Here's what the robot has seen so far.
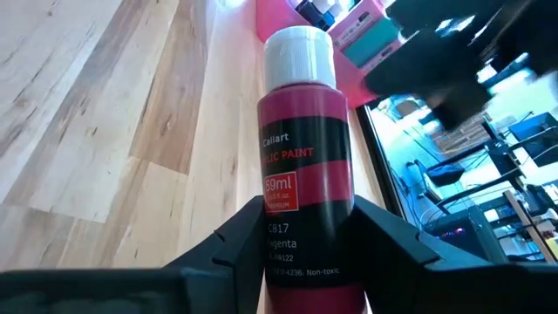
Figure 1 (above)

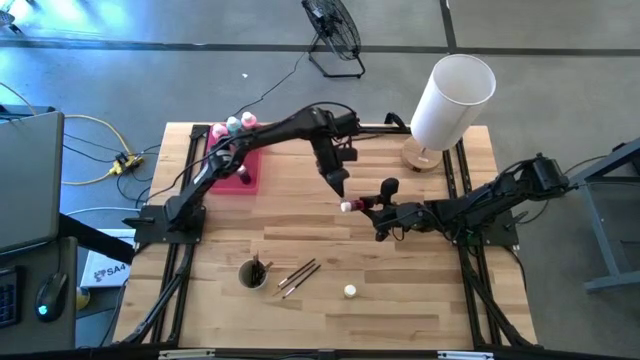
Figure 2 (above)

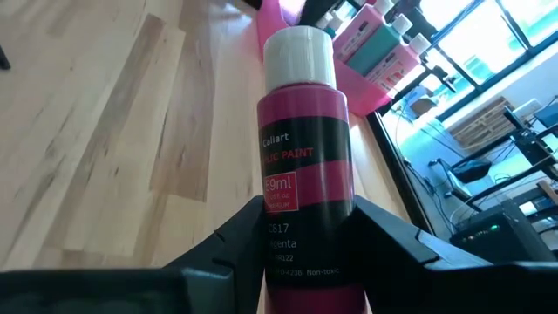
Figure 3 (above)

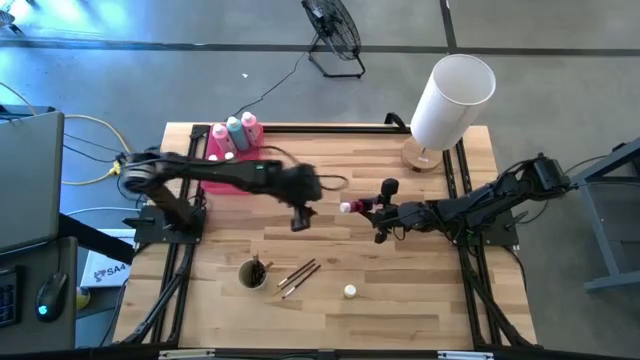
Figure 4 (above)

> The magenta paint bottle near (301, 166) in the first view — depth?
Approximately 0.08 m.
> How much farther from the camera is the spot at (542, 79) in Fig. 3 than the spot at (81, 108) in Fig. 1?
3.34 m.
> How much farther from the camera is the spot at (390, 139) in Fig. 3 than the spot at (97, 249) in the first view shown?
0.36 m.
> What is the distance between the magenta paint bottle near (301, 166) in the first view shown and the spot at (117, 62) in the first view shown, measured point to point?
Approximately 0.20 m.
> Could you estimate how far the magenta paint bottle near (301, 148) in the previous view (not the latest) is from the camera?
Approximately 0.09 m.
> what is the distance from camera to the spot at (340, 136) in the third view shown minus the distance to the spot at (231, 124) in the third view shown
Approximately -0.21 m.
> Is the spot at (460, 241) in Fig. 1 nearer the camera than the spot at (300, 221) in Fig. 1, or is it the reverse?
The spot at (300, 221) in Fig. 1.
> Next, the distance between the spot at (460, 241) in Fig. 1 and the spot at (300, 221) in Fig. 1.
Approximately 2.78 m.
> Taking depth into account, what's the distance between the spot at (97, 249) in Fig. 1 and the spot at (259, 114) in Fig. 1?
Approximately 0.12 m.
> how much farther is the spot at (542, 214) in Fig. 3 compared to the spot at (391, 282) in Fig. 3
Approximately 2.32 m.
